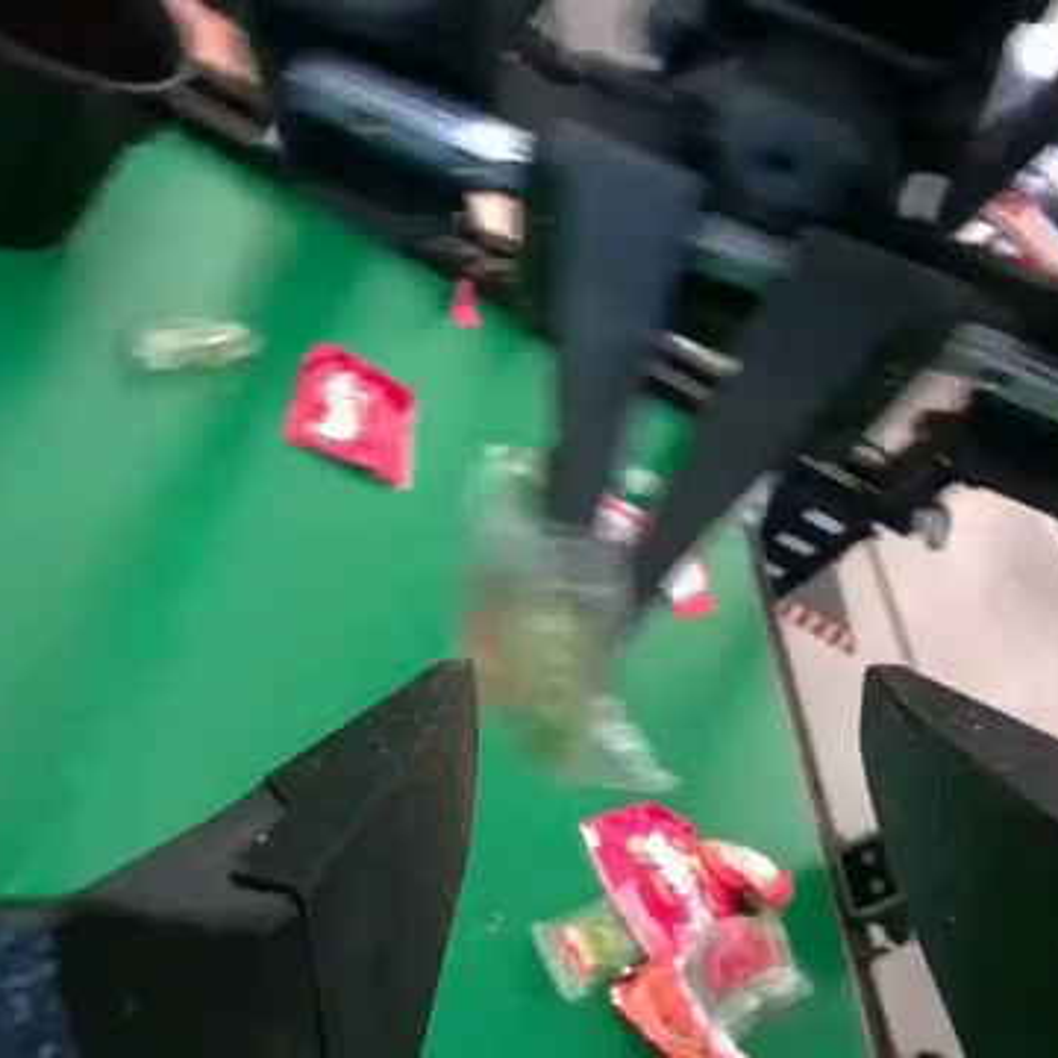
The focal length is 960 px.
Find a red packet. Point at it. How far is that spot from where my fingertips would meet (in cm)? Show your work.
Where the fingertips would meet: pixel (675, 704), depth ≈ 11.0 cm
Red packet: pixel (354, 407), depth ≈ 55.5 cm
Forward = object depth - fingertip depth = 55.5 - 11.0 = 44.5 cm
Right of the fingertips ≈ -14.6 cm
Down from the fingertips ≈ -9.5 cm
Straight-line distance = √(forward² + right² + down²) = √(44.5² + (-14.6)² + (-9.5)²) = 47.8 cm
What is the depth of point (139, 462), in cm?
44.6
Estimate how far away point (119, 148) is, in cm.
45.5
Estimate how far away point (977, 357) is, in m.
0.163
